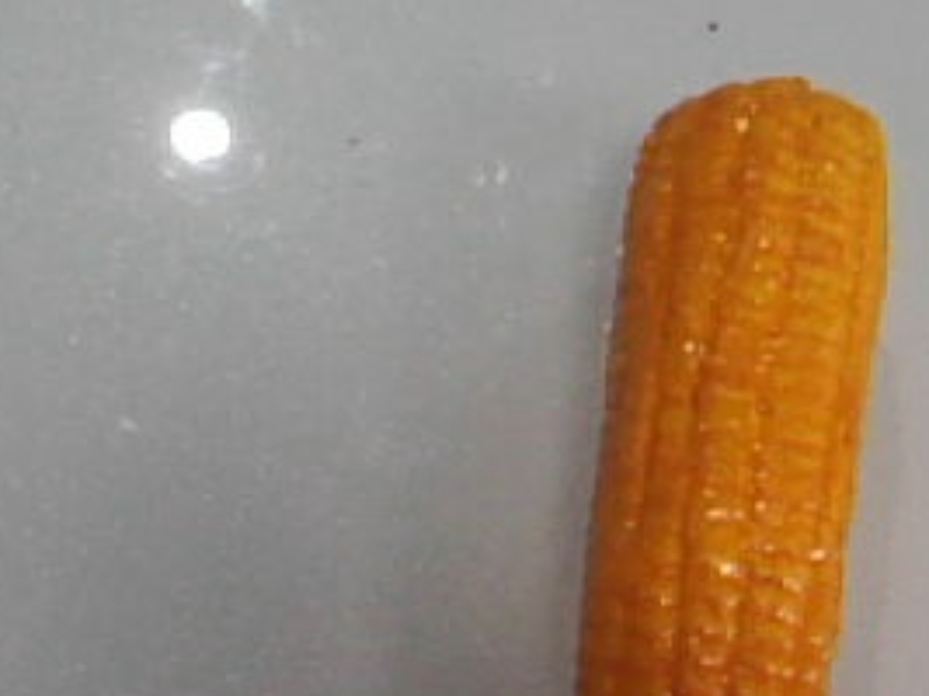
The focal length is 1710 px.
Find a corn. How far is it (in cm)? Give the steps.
Location: (749, 294)
Opposite edges: (598, 485), (850, 518)
Span in the image = √((850 − 598)² + (518 − 485)²) = 254 px
True span ≈ 3.8 cm
Depth = focal length × true span / span in the image = 1710 × 3.8 / 254 = 25.6 cm
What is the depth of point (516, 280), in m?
0.305
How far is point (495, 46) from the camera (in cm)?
32.3
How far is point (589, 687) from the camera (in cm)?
25.2
